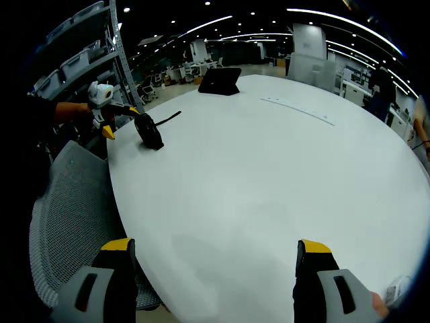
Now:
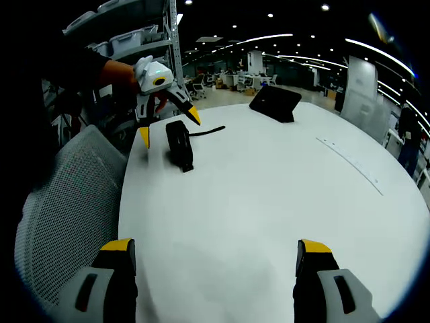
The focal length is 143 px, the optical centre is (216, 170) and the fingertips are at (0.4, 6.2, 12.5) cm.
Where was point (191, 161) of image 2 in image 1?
[161, 140]
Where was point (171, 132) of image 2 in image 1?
[140, 123]
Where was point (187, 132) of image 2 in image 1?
[152, 120]
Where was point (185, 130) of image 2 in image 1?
[151, 119]
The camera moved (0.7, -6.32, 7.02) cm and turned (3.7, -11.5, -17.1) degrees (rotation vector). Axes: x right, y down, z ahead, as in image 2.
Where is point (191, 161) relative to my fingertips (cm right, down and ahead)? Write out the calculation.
Match in image 1: (161, 140)
Lens distortion: too large to triangulate
Depth by eye ≈ 30.0 cm
Right of the camera ≈ -5.4 cm
Down from the camera ≈ -1.9 cm
From the fingertips = (right, down, depth) - fingertips = (-5.4, -1.9, 30.0) - (0.4, 6.2, 12.5) = (-5.8, -8.1, 17.5) cm
Is that point where the fingertips would close? no
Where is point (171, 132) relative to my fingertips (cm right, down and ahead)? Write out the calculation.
Match in image 1: (140, 123)
Lens distortion: too large to triangulate
Depth by eye ≈ 30.1 cm
Right of the camera ≈ -10.1 cm
Down from the camera ≈ -8.4 cm
From the fingertips = (right, down, depth) - fingertips = (-10.1, -8.4, 30.1) - (0.4, 6.2, 12.5) = (-10.5, -14.6, 17.6) cm
Is that point where the fingertips would close? no
